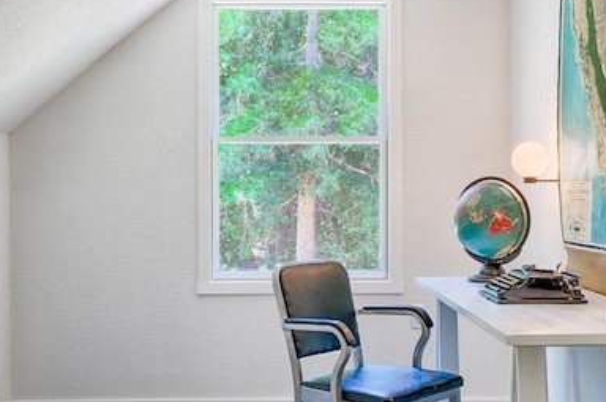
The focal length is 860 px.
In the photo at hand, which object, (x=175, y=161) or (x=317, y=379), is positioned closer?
(x=317, y=379)

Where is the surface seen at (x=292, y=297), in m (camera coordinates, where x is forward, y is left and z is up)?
(3.40, 0.04, -0.38)

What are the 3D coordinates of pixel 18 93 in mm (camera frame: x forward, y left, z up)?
(4000, 1345, 507)

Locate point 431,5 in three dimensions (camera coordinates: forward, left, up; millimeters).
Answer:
(4624, -687, 1047)

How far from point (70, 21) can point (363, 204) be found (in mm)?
1896

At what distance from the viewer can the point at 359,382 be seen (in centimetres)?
323

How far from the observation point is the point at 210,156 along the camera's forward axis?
4.60 m

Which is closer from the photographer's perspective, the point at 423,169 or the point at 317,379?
the point at 317,379

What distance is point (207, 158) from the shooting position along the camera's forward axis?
15.0 feet

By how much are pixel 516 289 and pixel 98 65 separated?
8.46ft

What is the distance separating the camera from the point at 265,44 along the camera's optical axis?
4.69 meters

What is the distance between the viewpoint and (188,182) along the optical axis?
458 centimetres

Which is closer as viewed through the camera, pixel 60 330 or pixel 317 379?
pixel 317 379

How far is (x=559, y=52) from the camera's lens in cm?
371

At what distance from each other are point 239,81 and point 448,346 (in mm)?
1869

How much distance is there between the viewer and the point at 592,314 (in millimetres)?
2808

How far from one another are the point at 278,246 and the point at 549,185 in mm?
1514

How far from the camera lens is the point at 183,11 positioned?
180 inches

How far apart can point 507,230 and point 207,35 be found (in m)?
2.00

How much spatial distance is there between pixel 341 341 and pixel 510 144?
1906mm

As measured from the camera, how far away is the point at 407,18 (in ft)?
15.2
